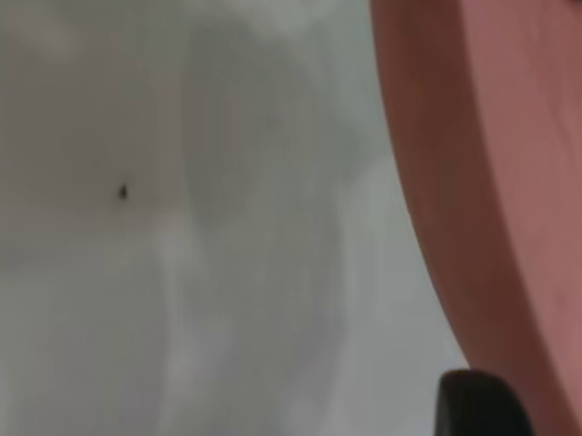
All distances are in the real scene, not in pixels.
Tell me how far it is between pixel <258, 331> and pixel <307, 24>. roughly 138 millimeters
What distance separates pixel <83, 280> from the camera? roughly 355 millimeters
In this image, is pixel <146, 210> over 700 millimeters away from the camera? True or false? false
